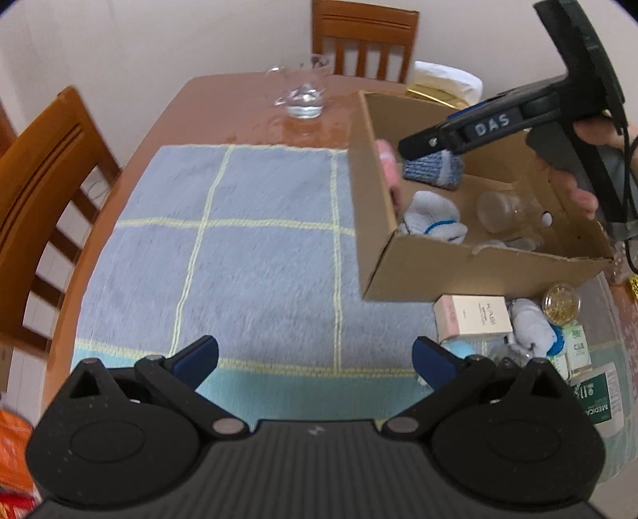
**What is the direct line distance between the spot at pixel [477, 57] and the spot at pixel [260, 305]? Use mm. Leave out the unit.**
1273

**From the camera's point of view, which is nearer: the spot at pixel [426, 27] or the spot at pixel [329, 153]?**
spot at pixel [329, 153]

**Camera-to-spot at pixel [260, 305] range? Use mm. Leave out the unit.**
264

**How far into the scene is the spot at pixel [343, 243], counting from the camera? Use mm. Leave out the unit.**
305

